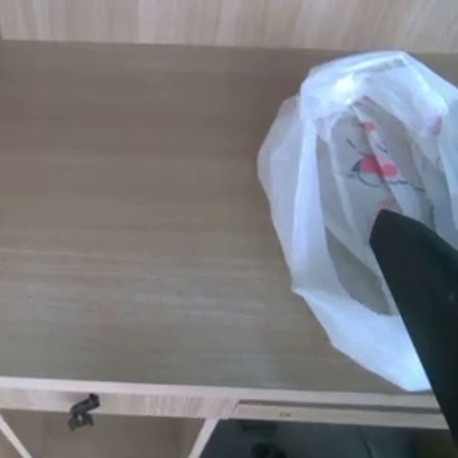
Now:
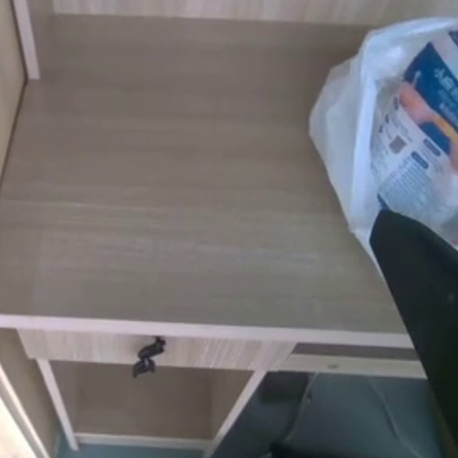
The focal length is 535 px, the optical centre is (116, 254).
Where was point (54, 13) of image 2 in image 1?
[1, 39]
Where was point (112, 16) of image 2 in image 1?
[62, 42]
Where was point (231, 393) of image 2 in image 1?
[193, 430]
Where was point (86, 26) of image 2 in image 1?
[35, 53]
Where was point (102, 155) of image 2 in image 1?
[41, 194]
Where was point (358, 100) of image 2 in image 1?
[303, 140]
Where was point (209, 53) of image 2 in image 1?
[161, 81]
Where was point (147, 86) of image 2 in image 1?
[93, 118]
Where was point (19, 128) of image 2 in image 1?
out of view
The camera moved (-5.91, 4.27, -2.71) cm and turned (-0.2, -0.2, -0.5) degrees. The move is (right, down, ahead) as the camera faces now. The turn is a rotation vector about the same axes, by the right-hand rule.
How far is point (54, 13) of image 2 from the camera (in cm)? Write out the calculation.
In image 1: (1, 39)
Lens distortion: small
Corrected for the turn = (1, 39) rotated by (0.2, 0.2, 0.5) degrees = (5, 36)
Disparity in x = 5 - 54 = -49 px
Pixels from centre = 5 - 116 = -111 px
Depth = (focal length * move right - pixels from centre * move ahead) / disparity = (535 * (-5.91) - (-111) * (-2.71)) / (-49) = (-3161.85 - 300.81) / (-49) = -3462.66 / (-49) = 70.7 cm
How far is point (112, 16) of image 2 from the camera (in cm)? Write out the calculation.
In image 1: (62, 42)
Lens distortion: small
Corrected for the turn = (62, 42) rotated by (0.2, 0.2, 0.5) degrees = (66, 39)
Disparity in x = 66 - 112 = -46 px
Pixels from centre = 66 - 116 = -50 px
Depth = (focal length * move right - pixels from centre * move ahead) / disparity = (535 * (-5.91) - (-50) * (-2.71)) / (-46) = (-3161.85 - 135.5) / (-46) = -3297.35 / (-46) = 71.7 cm
